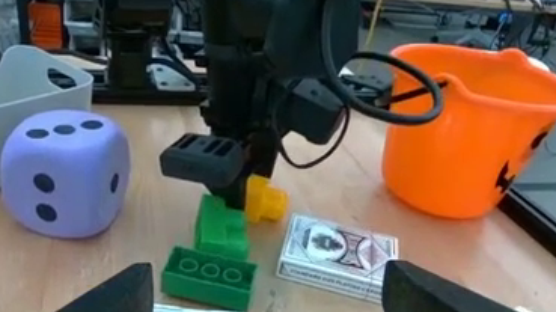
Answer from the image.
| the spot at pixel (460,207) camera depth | 479 millimetres |
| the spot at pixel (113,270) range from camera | 348 millimetres |
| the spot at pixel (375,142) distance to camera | 630 millimetres |
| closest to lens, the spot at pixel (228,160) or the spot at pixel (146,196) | The spot at pixel (228,160) |
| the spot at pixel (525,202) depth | 515 millimetres |
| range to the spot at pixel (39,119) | 366 millimetres |
